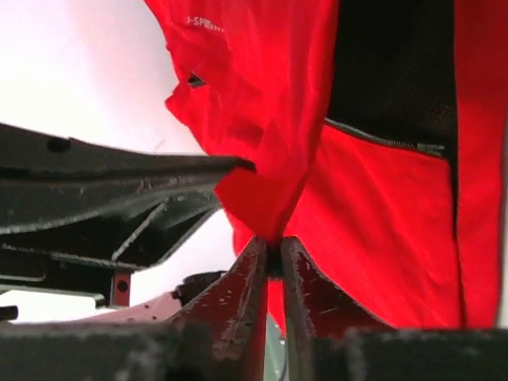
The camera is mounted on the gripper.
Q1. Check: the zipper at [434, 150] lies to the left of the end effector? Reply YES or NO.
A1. NO

